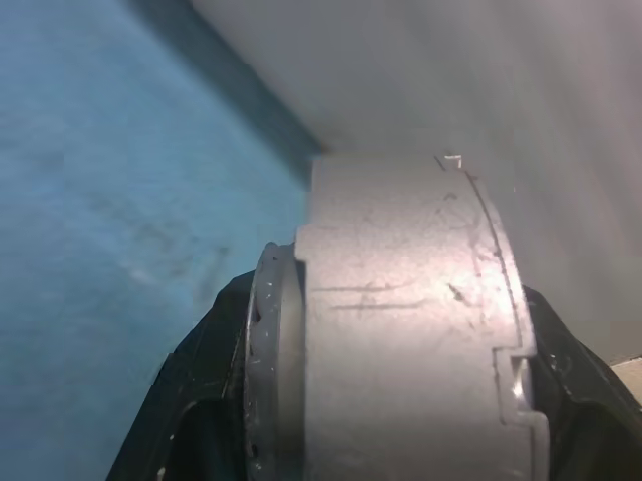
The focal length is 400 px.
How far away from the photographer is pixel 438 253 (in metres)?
0.068

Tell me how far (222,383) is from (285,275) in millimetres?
21

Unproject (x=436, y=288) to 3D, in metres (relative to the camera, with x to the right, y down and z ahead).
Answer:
(0.019, 0.007, 0.064)

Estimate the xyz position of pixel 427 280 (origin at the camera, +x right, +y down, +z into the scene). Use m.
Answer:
(0.017, 0.006, 0.065)

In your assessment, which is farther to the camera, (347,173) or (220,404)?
(347,173)

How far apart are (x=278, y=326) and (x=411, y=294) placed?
0.022 meters

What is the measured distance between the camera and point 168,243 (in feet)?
0.717

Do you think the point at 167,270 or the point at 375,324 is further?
the point at 167,270

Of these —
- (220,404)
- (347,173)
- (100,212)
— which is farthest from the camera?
(100,212)

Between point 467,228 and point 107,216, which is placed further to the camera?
point 107,216

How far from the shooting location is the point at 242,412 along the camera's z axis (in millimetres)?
64

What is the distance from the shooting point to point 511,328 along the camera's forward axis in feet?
0.203

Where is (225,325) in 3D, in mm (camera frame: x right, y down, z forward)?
(-18, 15, 72)

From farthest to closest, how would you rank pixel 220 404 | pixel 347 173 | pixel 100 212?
pixel 100 212 > pixel 347 173 > pixel 220 404

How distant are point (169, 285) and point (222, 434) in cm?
15.2

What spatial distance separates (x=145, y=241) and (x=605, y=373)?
20.0cm

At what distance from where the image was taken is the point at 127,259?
0.189 meters

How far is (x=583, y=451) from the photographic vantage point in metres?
0.061

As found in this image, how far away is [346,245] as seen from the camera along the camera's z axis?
0.068 metres

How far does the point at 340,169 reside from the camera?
83mm

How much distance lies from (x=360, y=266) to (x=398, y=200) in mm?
18

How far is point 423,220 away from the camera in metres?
0.072
